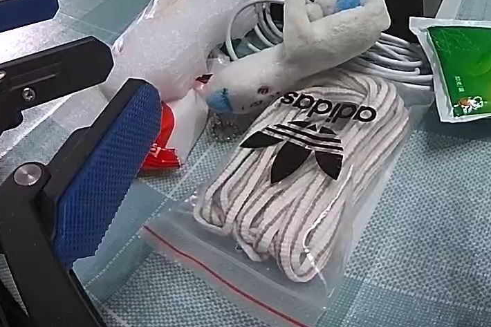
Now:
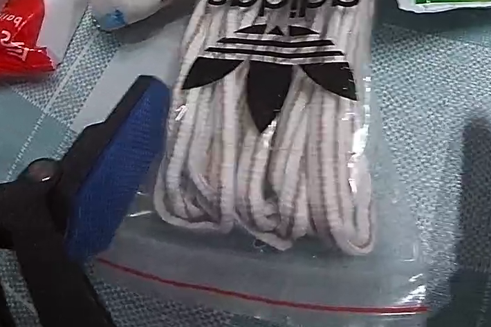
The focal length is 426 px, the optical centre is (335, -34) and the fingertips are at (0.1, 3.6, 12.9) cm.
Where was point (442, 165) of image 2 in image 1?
[477, 234]
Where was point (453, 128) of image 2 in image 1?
[488, 207]
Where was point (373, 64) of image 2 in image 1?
[423, 164]
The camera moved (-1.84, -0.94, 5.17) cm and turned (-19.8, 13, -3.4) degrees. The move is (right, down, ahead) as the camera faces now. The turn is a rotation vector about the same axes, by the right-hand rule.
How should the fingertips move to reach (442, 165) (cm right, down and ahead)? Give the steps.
Match in image 1: (477, 234)
Lens distortion: too large to triangulate
Depth ≈ 12.2 cm
Right of the camera ≈ 3.4 cm
Down from the camera ≈ 6.3 cm
From the fingertips = (right, down, depth) - fingertips = (3.4, 6.3, 12.2) - (0.1, 3.6, 12.9) = (3.3, 2.7, -0.7) cm
Would the fingertips close on that exact spot? no
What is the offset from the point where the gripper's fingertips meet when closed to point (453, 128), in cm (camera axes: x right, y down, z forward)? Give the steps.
Match in image 1: (488, 207)
Lens distortion: too large to triangulate
Depth ≈ 13.1 cm
Right of the camera ≈ 3.9 cm
Down from the camera ≈ 5.4 cm
From the fingertips = (right, down, depth) - fingertips = (3.9, 5.4, 13.1) - (0.1, 3.6, 12.9) = (3.8, 1.8, 0.2) cm
Would the fingertips close on that exact spot? maybe
